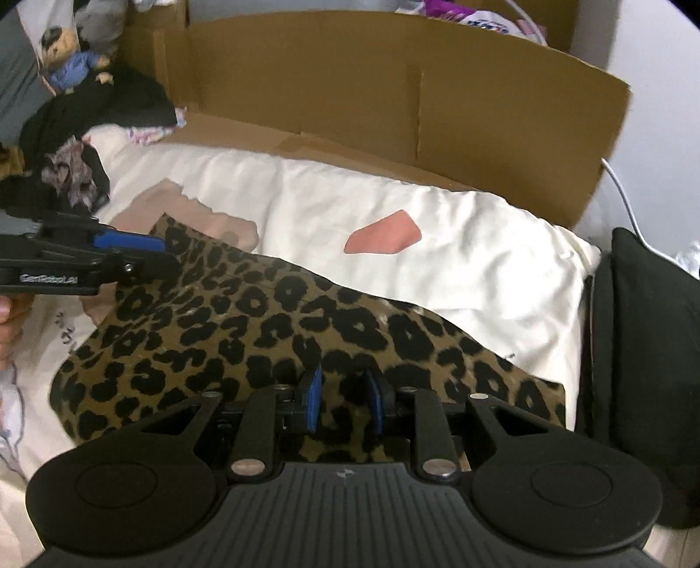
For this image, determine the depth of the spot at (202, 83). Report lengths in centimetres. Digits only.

54.6

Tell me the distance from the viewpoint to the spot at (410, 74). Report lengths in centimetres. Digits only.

33.4

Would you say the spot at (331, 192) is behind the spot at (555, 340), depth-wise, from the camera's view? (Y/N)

Y.

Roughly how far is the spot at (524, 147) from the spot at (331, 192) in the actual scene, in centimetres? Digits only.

23.6

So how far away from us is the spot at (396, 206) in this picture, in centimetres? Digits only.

34.0

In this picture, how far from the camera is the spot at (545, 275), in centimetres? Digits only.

27.2

